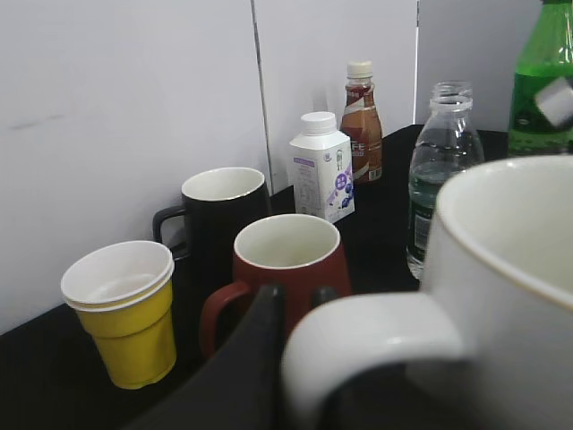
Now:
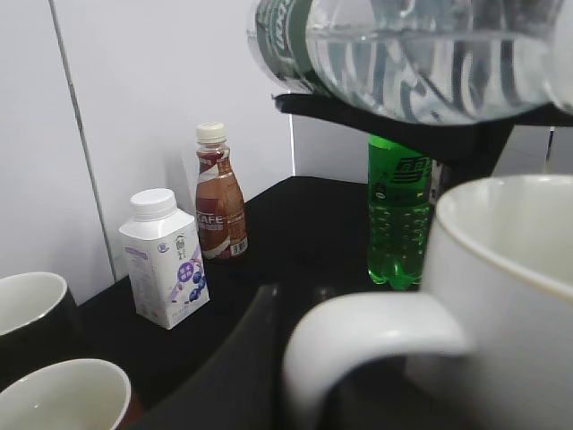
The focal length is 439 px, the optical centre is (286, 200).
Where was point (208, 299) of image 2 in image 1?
[353, 210]
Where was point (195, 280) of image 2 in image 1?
[347, 190]
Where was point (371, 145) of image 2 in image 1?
[517, 75]
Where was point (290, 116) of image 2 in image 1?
[416, 68]
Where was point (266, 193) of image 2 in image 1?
[389, 138]
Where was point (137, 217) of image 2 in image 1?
[306, 132]
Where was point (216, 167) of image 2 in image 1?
[362, 99]
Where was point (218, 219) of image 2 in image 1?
[360, 146]
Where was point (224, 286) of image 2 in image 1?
[365, 202]
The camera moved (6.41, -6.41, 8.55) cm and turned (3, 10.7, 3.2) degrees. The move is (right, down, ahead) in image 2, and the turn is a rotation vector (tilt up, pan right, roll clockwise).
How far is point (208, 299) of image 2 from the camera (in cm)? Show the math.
Same point in image 1: (353, 210)
Lens distortion: small
Corrected for the turn = (353, 210) rotated by (-3, -10.7, -3.2) degrees = (272, 231)
Parallax in y = 231 - 299 = -68 px
Pixels from centre = 231 - 200 = 31 px
Depth = (focal length * move down - pixels from centre * move ahead) / parallax = (439 * (-6.41) - 31 * 8.55) / (-68) = (-2813.99 - 265.05) / (-68) = -3079.04 / (-68) = 45.3 cm
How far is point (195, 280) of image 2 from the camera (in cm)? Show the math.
Same point in image 1: (347, 190)
Lens distortion: small
Corrected for the turn = (347, 190) rotated by (-3, -10.7, -3.2) degrees = (265, 212)
Parallax in x = 265 - 195 = 70 px
Pixels from centre = 265 - 286 = -21 px
Depth = (focal length * move right - pixels from centre * move ahead) / parallax = (439 * 6.41 - (-21) * 8.55) / 70 = (2813.99 - (-179.55)) / 70 = 2993.54 / 70 = 42.8 cm
